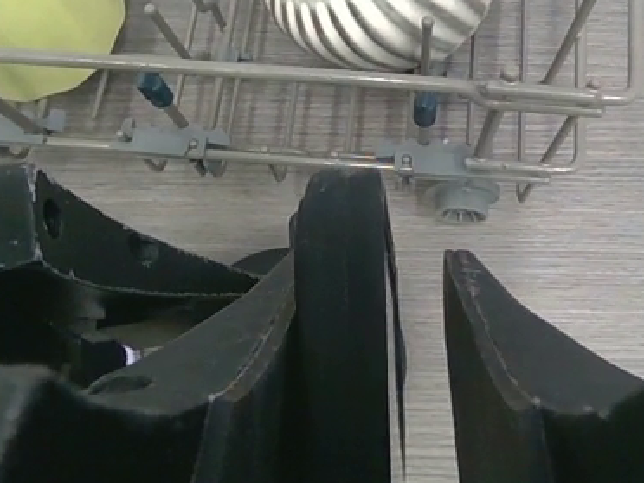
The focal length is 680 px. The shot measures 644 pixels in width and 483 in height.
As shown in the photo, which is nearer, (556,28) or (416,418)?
(416,418)

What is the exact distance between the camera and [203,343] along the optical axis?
94 mm

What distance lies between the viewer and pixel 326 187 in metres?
0.108

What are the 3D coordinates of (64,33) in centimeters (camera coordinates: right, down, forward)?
(-11.2, -9.1, 30.3)

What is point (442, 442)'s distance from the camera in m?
0.332

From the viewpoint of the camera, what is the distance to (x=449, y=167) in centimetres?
26.5

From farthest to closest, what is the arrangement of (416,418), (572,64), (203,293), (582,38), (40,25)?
(572,64) > (416,418) > (40,25) > (582,38) > (203,293)

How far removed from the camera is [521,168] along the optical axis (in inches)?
9.95

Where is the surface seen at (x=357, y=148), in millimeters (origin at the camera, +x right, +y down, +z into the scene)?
(19, -50, 360)

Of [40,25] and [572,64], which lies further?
[572,64]

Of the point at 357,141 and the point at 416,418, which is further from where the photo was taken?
the point at 357,141

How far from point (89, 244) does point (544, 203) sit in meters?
0.259

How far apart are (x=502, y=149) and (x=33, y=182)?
0.887 ft

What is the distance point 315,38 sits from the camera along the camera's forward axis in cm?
26.6

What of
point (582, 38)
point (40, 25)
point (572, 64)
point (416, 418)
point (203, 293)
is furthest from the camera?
point (572, 64)

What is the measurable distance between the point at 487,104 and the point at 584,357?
0.416ft

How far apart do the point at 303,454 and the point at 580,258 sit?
276 mm

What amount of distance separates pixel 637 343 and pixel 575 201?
0.078 meters

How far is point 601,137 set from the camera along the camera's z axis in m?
0.348

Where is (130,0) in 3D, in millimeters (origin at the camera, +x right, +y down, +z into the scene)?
(-107, -136, 384)

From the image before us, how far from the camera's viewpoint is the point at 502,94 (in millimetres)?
190

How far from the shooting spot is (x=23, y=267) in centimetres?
12.7

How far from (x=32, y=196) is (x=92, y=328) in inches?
1.83
